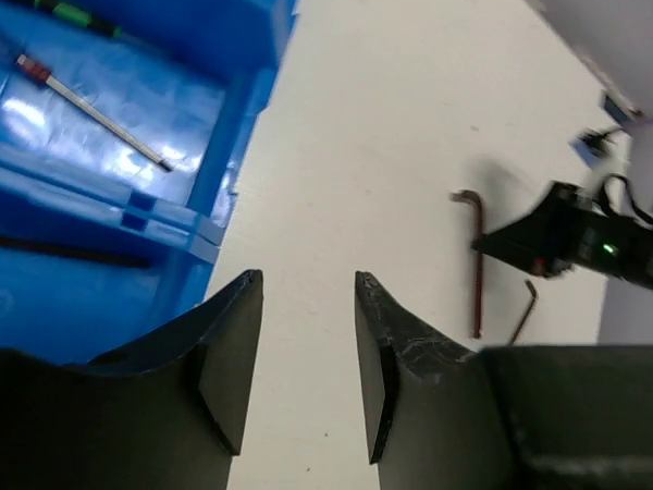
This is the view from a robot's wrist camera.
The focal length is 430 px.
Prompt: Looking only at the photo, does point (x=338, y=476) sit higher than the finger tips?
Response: no

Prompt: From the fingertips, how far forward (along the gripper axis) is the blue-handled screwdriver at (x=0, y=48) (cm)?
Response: 18.6 cm

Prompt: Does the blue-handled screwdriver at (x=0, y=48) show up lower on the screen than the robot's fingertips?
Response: no

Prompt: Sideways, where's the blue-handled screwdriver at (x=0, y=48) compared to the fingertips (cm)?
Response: left: 20.7 cm

